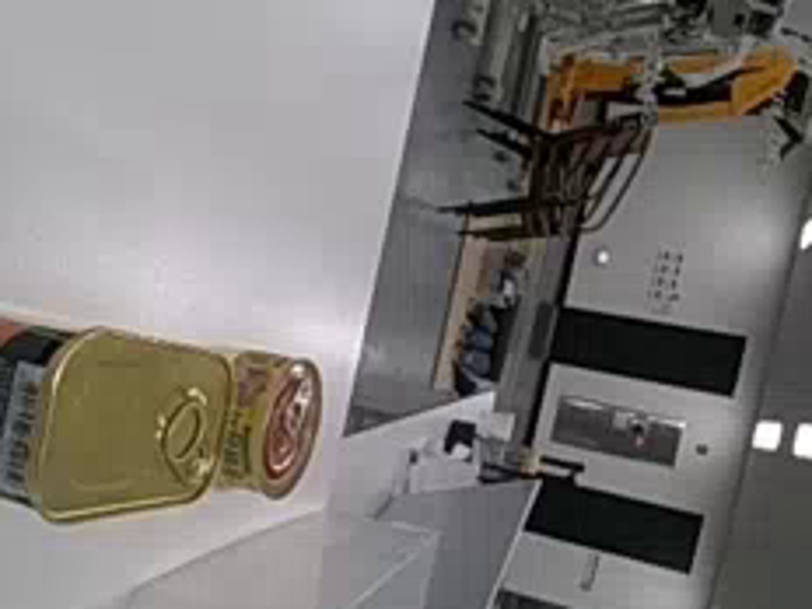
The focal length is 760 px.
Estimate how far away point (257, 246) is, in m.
0.424
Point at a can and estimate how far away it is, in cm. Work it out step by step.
Location: (64, 418)
Endpoints: (51, 520), (85, 334)
Size in pixels = √((85 − 51)² + (520 − 334)²) = 189 px
Real size ≈ 5.8 cm
Depth = focal length × real size / size in pixels = 760 × 5.8 / 189 = 23.3 cm
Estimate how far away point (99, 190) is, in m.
0.296
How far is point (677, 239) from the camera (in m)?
8.321
